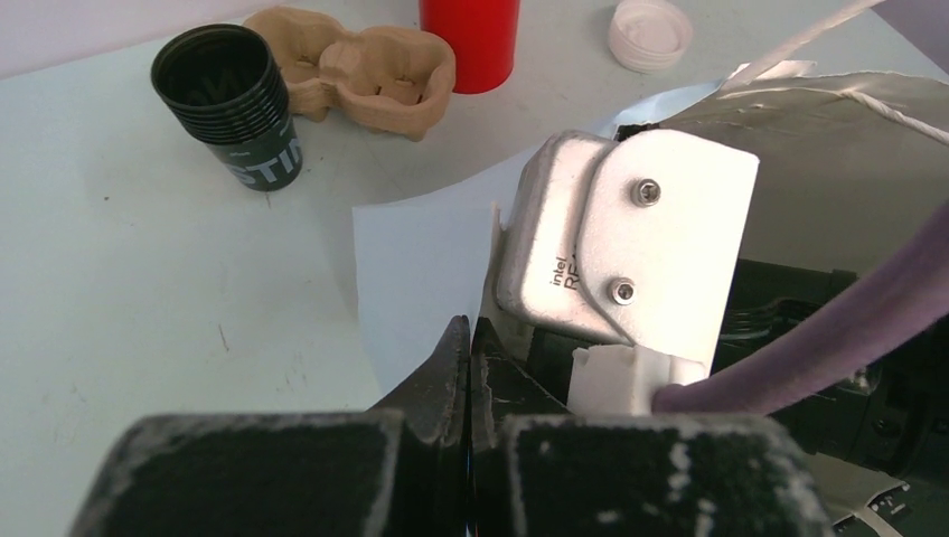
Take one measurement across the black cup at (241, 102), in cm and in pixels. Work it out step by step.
Actual size ≈ 8.2 cm
Endpoints: (196, 138), (279, 74)
Apparent size = √((279 − 196)² + (138 − 74)²) = 105 px
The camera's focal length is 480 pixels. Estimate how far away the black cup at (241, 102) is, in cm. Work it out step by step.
Distance = focal length × actual size ÷ apparent size = 480 × 8.2 ÷ 105 = 37.5 cm
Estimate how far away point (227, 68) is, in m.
0.407
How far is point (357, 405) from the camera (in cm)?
39.3
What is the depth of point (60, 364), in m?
0.396
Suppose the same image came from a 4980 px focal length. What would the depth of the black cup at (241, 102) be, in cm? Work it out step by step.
Distance = focal length × actual size ÷ apparent size = 4980 × 8.2 ÷ 105 = 388.9 cm
